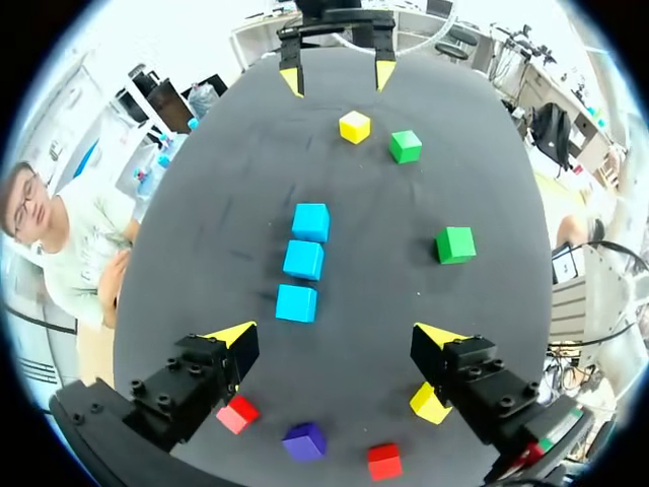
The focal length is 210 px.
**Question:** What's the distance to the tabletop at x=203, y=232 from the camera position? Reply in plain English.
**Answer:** The distance from the camera to the tabletop at x=203, y=232 comes out to 249 mm.

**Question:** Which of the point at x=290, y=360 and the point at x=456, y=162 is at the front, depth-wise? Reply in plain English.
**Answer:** Of the two, the point at x=290, y=360 and the point at x=456, y=162, the one nearest the camera is the point at x=290, y=360.

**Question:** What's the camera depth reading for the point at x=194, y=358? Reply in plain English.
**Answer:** The point at x=194, y=358 lies at roughly 61 mm from the camera.

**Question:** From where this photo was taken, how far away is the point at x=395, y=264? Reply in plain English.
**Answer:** Seen from the camera, the point at x=395, y=264 lies at a depth of 211 mm.

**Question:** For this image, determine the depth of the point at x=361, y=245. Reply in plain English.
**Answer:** The scene depth at the point at x=361, y=245 is 222 mm.

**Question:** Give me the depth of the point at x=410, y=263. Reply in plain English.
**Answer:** From where the picture was taken, the point at x=410, y=263 is about 210 mm away.

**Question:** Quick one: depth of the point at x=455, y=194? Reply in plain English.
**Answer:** From the lens, the point at x=455, y=194 is about 231 mm away.

